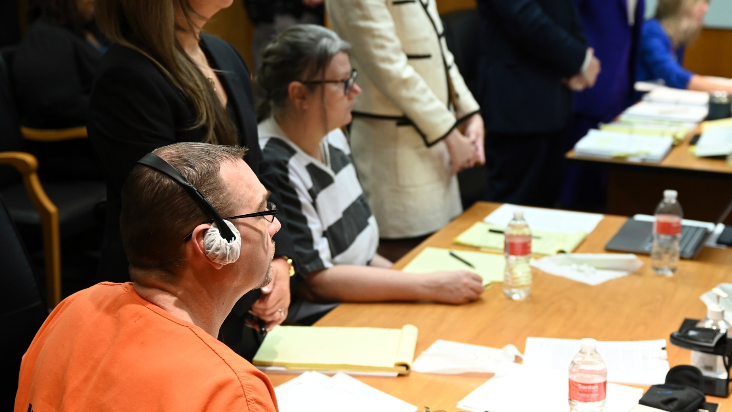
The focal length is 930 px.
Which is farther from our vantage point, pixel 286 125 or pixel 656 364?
pixel 286 125

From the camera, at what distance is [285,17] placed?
5.16 meters

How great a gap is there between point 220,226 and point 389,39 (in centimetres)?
160

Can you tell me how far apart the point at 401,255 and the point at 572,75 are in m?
1.07

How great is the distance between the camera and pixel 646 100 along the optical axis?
13.0 feet

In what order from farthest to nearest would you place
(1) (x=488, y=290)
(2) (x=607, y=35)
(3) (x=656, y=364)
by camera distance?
(2) (x=607, y=35), (1) (x=488, y=290), (3) (x=656, y=364)

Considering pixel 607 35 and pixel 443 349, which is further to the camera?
pixel 607 35

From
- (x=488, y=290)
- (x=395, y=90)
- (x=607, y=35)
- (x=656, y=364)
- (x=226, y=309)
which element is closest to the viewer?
(x=226, y=309)

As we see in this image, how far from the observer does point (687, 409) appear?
4.76ft

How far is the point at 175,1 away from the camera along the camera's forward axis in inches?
63.8

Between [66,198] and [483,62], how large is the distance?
5.36ft

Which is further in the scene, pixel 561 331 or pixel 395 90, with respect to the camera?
pixel 395 90

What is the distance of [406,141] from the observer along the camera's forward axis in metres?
2.70

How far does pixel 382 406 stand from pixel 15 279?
868 millimetres

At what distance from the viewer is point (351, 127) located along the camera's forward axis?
2.83m

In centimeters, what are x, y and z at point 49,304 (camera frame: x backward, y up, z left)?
(-340, -35, 113)

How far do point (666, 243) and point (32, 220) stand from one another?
221 cm

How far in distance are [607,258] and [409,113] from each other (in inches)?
29.3

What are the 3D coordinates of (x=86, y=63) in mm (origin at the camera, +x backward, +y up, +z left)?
(-3912, 593, 1156)

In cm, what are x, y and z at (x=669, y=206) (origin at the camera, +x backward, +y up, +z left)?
(-219, 0, -73)

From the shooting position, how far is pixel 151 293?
3.60 feet

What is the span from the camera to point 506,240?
2079 mm

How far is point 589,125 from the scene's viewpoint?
3.94 meters
